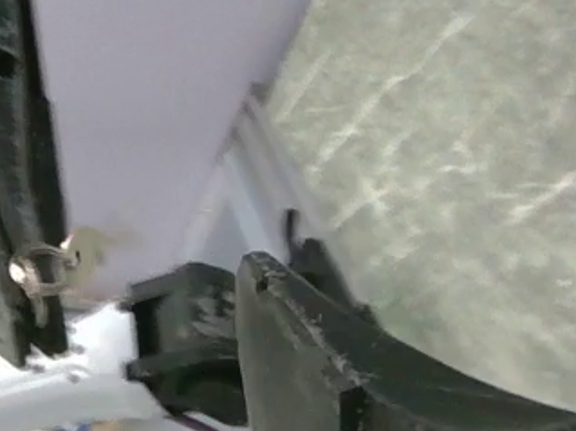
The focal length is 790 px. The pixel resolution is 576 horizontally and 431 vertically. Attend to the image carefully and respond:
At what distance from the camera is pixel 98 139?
73.6 centimetres

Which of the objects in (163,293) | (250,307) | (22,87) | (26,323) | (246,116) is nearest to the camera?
(250,307)

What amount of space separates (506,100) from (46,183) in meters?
0.302

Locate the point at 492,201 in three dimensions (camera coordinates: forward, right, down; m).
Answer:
(0.464, 0.108, -0.009)

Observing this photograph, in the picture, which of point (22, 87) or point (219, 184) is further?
point (219, 184)

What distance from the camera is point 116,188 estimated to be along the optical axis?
78.0 centimetres

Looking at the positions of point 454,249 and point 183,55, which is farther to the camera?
point 183,55

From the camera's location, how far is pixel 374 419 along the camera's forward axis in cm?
7.7

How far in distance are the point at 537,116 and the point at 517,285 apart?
8.9 centimetres

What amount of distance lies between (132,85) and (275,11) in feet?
0.475

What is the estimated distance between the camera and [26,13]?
0.217 m

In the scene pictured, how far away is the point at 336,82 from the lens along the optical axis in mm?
621

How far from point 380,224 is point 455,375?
1.527 ft

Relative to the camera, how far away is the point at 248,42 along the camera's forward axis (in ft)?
2.350

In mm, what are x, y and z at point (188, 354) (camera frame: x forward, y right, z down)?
(457, -58, 80)

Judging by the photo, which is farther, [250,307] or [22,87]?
[22,87]

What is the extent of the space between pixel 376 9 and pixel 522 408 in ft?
1.766

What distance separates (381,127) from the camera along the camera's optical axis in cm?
56.2

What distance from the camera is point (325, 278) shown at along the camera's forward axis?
0.582 meters

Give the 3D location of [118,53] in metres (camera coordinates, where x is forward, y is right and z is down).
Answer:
(0.683, -0.151, -0.146)

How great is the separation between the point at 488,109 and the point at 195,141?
0.358 metres

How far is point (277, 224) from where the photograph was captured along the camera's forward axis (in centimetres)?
66.8

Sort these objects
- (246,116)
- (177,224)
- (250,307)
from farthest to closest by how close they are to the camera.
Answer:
(177,224) → (246,116) → (250,307)
